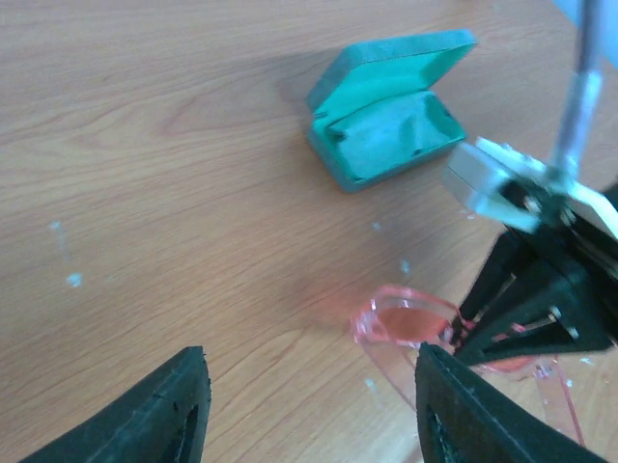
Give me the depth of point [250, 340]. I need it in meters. 0.223 meters
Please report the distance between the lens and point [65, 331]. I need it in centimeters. 19.1 centimeters
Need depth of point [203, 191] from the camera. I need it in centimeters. 25.5 centimeters
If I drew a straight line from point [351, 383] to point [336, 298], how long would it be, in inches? 2.2 inches
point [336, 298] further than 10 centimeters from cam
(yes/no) yes
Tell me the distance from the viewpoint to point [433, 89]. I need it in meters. 0.416 meters
